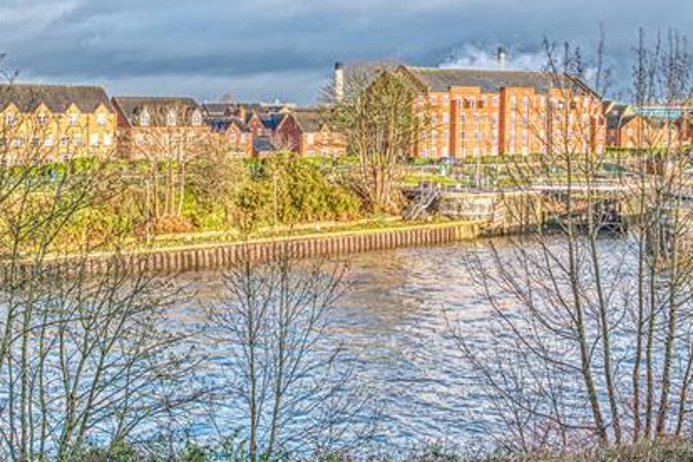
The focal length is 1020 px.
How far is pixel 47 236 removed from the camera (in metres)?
13.6

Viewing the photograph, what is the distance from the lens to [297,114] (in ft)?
252

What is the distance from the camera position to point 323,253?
121ft

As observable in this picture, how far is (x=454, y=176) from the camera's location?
5500cm

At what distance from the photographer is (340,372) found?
18670 millimetres

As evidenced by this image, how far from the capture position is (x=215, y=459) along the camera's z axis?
13019 millimetres

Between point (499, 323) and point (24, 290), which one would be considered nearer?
point (24, 290)

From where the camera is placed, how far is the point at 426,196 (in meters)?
46.9

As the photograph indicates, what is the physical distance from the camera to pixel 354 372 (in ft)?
61.5

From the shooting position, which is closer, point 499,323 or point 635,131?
point 635,131

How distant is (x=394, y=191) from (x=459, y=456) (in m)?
34.1

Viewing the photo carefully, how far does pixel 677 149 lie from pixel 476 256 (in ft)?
51.8

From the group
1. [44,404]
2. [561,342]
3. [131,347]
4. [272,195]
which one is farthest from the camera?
[272,195]

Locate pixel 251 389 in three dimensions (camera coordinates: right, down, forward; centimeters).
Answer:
(-132, 216, 1417)

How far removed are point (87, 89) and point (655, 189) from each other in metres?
48.2

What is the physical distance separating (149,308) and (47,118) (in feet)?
13.9

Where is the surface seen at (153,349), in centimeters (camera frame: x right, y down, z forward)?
(-260, 158, 1363)

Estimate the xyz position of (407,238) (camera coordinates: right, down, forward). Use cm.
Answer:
(234, 26, 4122)

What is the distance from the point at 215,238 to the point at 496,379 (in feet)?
67.8

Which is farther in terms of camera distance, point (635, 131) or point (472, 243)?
point (472, 243)

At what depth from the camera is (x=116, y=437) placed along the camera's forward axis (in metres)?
12.5

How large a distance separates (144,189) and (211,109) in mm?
43111

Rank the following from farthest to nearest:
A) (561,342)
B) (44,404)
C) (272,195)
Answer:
(272,195) > (561,342) > (44,404)
